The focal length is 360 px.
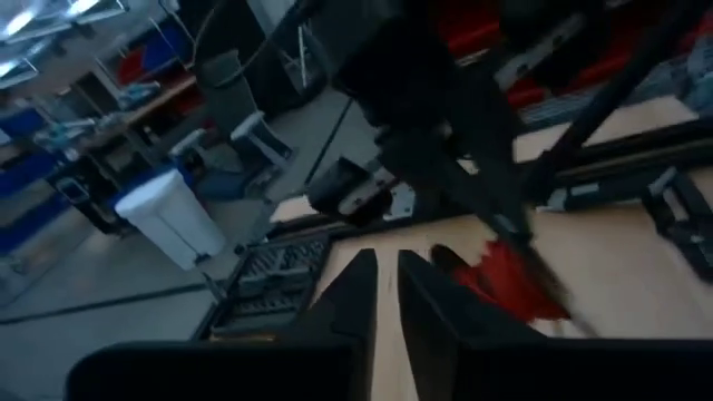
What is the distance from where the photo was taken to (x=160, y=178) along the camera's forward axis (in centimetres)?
241.0

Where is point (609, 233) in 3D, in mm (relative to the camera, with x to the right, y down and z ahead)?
(282, 33, 401)

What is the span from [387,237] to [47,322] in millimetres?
3584

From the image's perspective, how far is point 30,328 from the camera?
9.626 ft

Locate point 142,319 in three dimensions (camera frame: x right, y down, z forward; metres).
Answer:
(-1.387, 0.740, 2.286)

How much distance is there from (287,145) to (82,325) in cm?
203.5

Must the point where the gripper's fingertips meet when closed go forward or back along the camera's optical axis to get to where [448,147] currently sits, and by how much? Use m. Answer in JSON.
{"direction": "forward", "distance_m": 0.090}

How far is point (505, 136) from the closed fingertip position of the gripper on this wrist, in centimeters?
10.8

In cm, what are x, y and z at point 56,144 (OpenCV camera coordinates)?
(-262.8, -51.5, 309.4)

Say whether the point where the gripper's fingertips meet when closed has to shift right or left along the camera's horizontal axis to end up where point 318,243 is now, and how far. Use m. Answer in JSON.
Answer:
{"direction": "left", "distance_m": 0.079}

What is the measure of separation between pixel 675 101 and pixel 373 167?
0.56 meters

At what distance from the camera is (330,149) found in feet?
10.18

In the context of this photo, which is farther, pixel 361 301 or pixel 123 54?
pixel 123 54

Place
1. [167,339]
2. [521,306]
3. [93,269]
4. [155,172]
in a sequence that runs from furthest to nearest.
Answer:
[93,269]
[155,172]
[167,339]
[521,306]

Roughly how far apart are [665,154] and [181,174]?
2.48m

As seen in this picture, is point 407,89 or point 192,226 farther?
point 192,226

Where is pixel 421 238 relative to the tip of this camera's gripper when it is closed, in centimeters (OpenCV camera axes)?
(8.3, 3.3, 42.3)

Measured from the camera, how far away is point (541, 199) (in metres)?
0.48

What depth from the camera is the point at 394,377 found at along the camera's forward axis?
380mm

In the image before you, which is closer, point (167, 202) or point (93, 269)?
point (167, 202)

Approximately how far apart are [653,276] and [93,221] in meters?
4.21

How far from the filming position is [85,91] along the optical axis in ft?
14.28

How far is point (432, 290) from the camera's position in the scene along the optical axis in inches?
3.07

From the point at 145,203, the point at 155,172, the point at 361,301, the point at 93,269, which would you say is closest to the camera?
the point at 361,301

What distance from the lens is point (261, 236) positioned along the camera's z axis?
2.334ft

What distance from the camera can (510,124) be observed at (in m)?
0.19

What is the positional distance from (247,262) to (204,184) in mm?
1742
